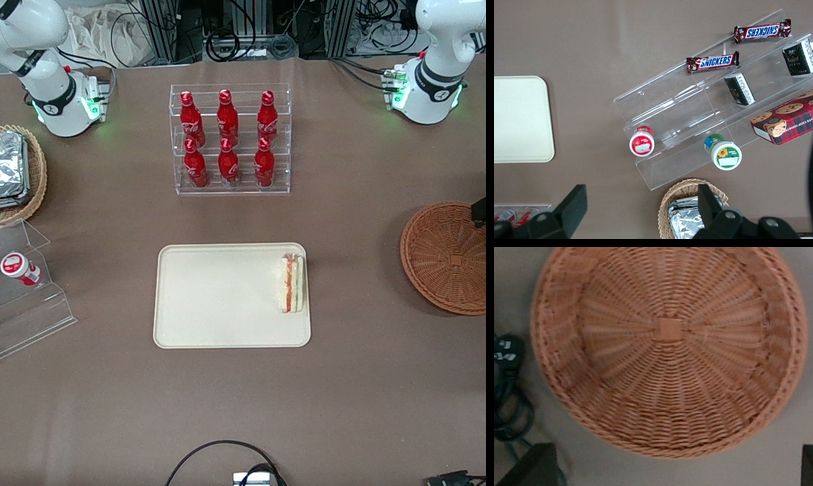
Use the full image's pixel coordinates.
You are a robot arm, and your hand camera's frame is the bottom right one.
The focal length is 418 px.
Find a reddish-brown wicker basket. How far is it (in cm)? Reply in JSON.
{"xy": [668, 328], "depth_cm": 47.1}
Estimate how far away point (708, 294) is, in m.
0.461
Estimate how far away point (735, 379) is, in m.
0.492
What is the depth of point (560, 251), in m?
0.414
